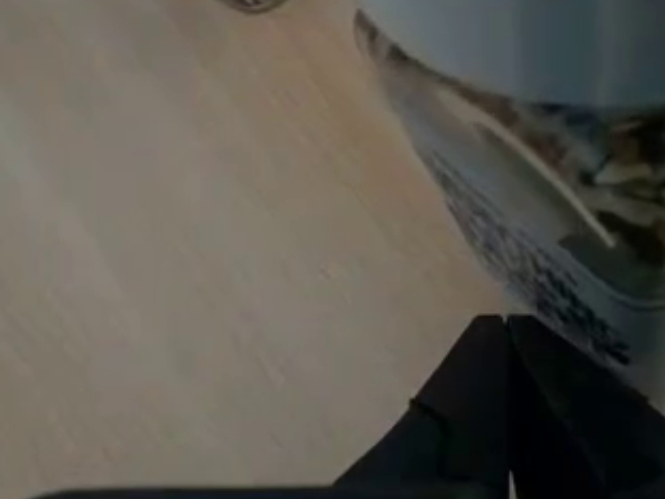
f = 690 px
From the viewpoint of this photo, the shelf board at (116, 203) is 19 cm away.
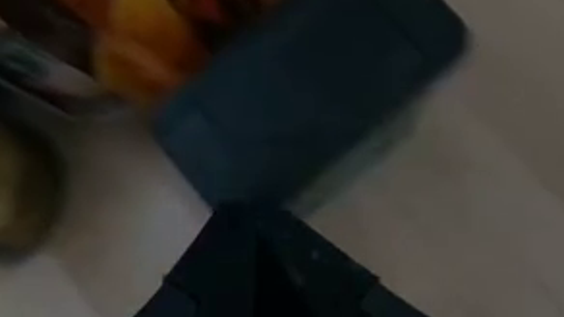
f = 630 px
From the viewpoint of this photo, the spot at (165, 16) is 14 cm away.
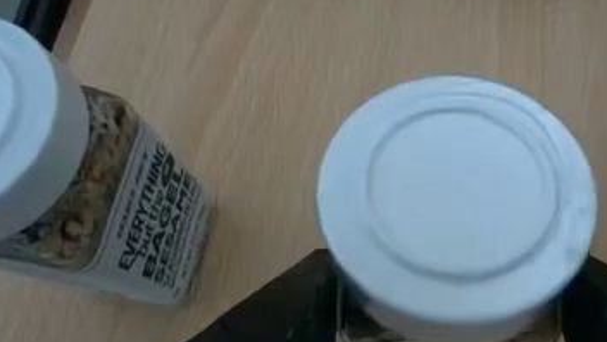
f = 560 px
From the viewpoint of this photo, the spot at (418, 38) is 22 cm away.
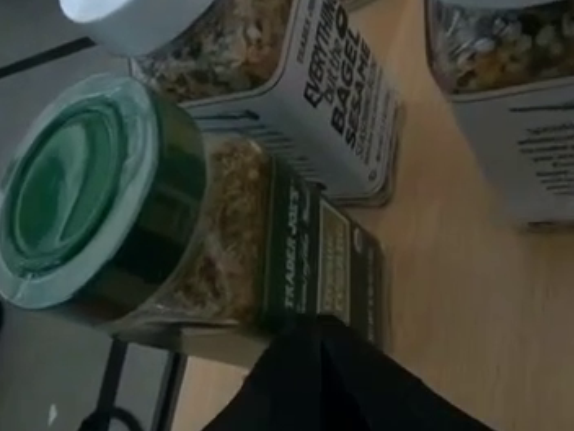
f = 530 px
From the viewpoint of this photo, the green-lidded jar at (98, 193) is 9 cm away.
